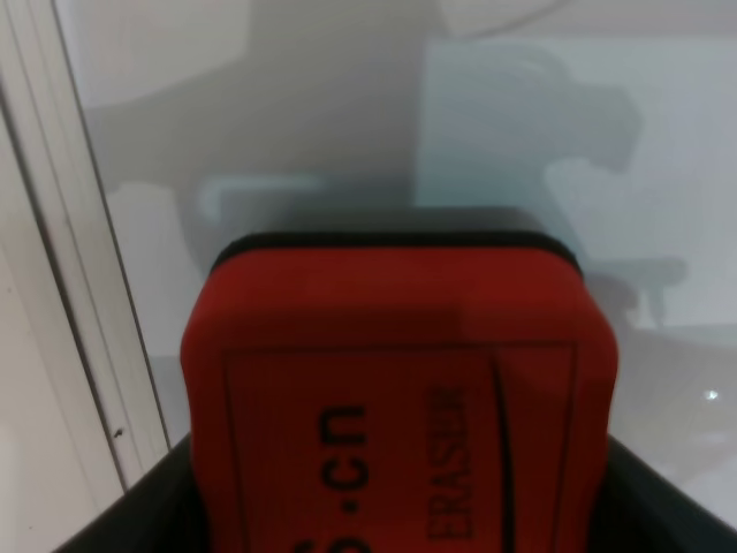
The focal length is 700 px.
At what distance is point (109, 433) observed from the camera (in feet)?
0.438

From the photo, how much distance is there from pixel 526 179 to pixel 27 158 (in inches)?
2.98

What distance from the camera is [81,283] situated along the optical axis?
4.60 inches

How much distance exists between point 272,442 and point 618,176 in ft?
0.215

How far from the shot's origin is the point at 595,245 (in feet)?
0.381

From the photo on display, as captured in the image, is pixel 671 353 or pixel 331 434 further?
pixel 671 353

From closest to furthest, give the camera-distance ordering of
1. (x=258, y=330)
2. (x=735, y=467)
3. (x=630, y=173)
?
(x=258, y=330)
(x=630, y=173)
(x=735, y=467)

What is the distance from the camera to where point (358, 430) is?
3.59 inches

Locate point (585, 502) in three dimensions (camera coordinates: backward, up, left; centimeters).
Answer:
(-9.6, -3.1, -3.0)

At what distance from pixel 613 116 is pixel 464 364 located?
1.74 inches

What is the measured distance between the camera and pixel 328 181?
0.351ft

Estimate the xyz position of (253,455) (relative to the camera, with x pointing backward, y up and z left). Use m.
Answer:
(-0.092, -0.024, 0.015)

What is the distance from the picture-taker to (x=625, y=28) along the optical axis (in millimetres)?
97

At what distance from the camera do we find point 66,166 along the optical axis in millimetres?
106

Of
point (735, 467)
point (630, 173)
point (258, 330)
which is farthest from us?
point (735, 467)

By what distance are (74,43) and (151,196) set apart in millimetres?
24

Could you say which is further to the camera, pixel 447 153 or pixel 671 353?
pixel 671 353

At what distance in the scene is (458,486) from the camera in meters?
0.094

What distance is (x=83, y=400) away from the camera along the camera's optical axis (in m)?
0.129

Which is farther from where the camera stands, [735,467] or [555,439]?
[735,467]

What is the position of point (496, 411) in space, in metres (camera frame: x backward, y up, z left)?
(-0.091, -0.018, -0.017)

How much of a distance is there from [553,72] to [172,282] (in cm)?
6.7

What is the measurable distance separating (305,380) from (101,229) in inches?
1.80
